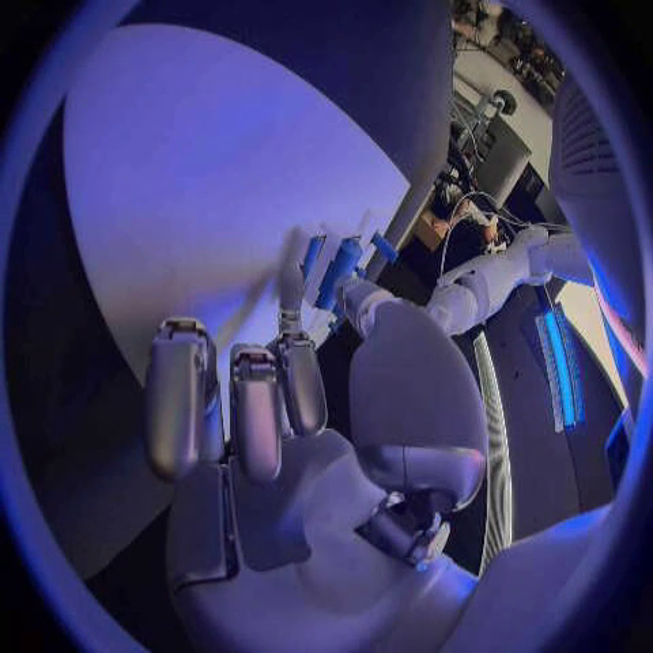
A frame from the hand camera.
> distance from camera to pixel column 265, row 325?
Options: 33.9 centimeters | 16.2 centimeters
16.2 centimeters
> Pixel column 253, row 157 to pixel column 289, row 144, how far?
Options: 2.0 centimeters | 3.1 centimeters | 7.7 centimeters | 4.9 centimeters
2.0 centimeters
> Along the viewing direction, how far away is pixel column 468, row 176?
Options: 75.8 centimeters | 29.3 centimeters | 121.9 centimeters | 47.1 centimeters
47.1 centimeters
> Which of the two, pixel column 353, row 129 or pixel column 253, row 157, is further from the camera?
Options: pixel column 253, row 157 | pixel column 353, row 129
pixel column 353, row 129
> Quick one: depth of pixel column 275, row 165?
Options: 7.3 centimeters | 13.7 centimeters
7.3 centimeters
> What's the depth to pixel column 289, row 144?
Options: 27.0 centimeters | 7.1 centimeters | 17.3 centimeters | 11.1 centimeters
7.1 centimeters
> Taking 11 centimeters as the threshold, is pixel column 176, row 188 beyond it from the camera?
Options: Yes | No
No
